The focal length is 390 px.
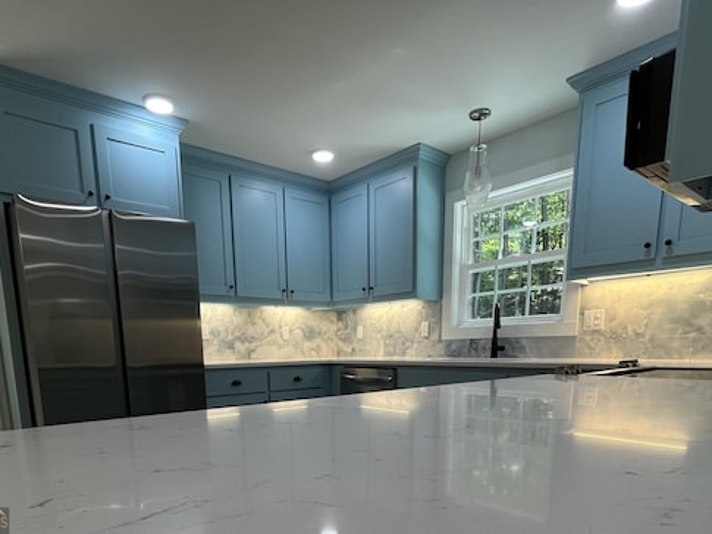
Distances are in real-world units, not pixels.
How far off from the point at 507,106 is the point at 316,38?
1204mm

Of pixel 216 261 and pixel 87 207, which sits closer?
pixel 87 207

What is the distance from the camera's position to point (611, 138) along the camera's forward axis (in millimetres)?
1915

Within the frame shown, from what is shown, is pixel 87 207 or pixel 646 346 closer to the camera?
pixel 646 346

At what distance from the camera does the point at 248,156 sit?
3.25m

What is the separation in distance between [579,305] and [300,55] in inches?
82.7

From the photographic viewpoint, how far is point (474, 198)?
2.21 metres

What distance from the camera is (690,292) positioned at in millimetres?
1817

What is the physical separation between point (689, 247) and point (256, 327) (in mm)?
3202

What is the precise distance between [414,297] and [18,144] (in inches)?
97.5

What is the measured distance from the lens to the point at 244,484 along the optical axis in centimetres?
33

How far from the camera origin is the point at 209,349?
339cm

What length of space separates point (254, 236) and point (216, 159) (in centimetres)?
67

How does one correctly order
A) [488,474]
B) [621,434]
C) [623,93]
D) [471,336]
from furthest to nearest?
[471,336], [623,93], [621,434], [488,474]

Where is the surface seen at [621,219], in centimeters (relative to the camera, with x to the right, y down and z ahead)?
(138, -25, 188)

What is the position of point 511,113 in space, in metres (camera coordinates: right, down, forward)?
(1.00, -0.98, 2.40)

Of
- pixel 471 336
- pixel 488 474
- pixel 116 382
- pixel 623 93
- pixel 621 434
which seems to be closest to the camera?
pixel 488 474

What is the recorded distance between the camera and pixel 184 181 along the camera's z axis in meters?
3.09

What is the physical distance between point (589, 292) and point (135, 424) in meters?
2.35

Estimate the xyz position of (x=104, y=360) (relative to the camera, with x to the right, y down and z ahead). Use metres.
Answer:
(-1.30, 0.49, 2.21)

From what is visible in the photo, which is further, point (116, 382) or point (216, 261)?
point (216, 261)

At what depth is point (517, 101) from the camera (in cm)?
227

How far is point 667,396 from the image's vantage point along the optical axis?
716 millimetres
